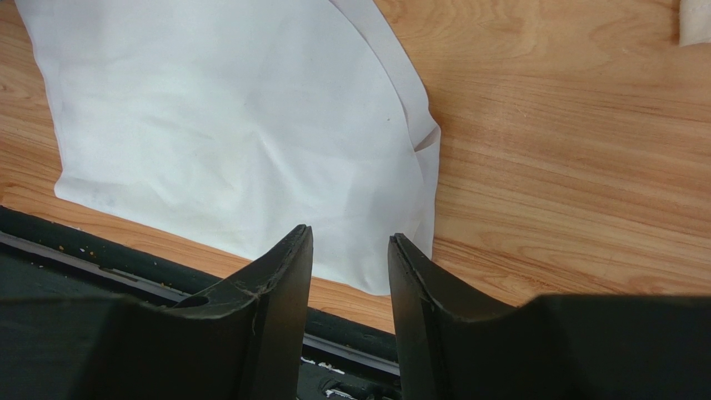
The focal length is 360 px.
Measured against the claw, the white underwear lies left.
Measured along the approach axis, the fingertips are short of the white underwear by 6.6 cm.
